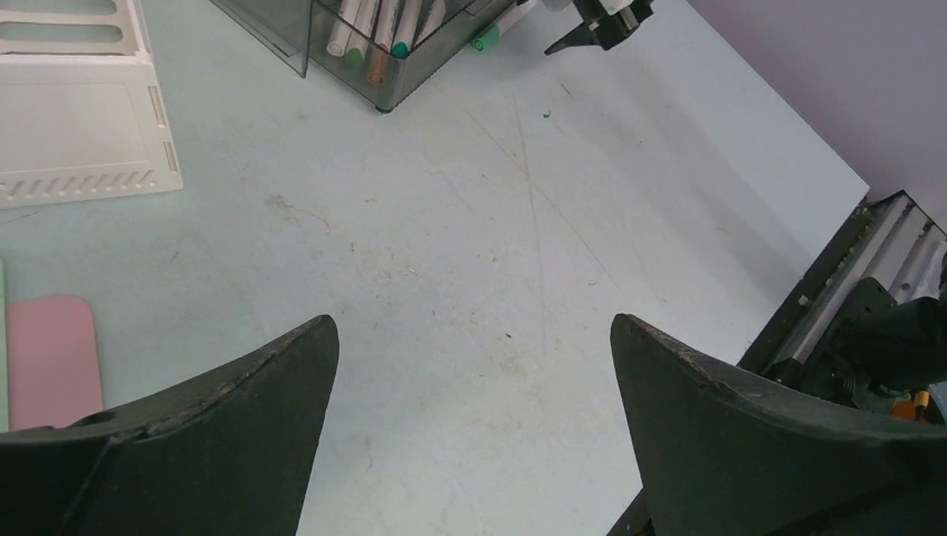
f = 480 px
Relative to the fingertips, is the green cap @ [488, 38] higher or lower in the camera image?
Higher

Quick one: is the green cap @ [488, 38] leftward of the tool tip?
No

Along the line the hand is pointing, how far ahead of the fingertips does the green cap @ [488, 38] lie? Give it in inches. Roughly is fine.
13 inches

